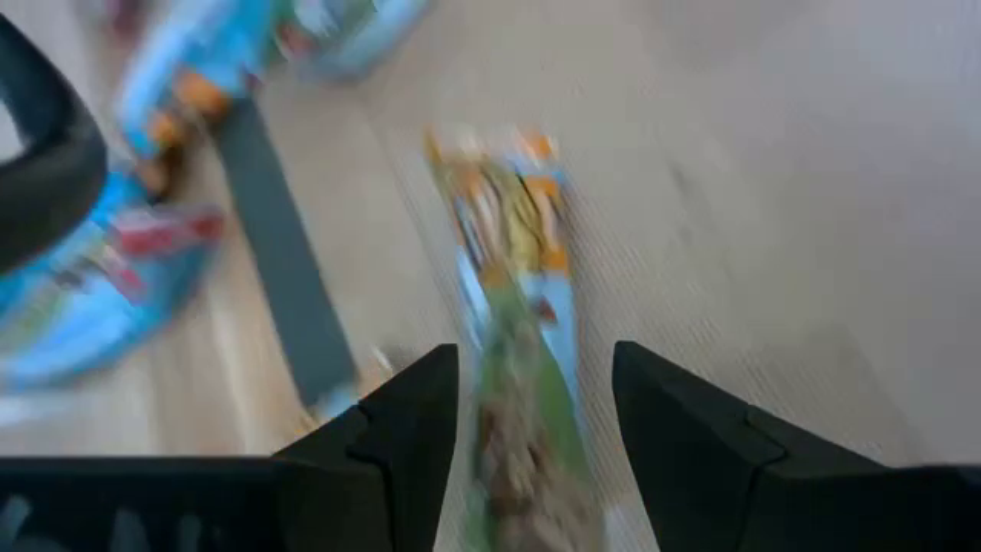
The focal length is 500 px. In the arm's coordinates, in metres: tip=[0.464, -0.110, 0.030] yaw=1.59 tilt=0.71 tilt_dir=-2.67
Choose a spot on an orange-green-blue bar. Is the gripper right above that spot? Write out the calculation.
Orange-green-blue bar: at (514, 262)
Going straight down, the gripper lands at: (546, 369)
Error right in the picture ≈ -0.007 m
Error up in the picture ≈ 0.025 m
Picture right, in the arm's axes = (cos(yaw), sin(yaw)) = (cos(1.59), sin(1.59)) = (-0.019, 1.000)
Picture up, in the arm's axes = (-sin(yaw), cos(yaw)) = (-1.000, -0.019)
Move = error right × picture right + error up × picture up = -0.007 × (-0.019, 1.000) + 0.025 × (-1.000, -0.019) = (-0.025, -0.007) m
Target = tip + move = (0.464, -0.110) + (-0.025, -0.007) = (0.439, -0.117) m
Distance to move = √((-0.025)² + (-0.007)²) = 0.026 m
Lined up (within 0.02 m)? 0.026 ≥ 0.02, so no
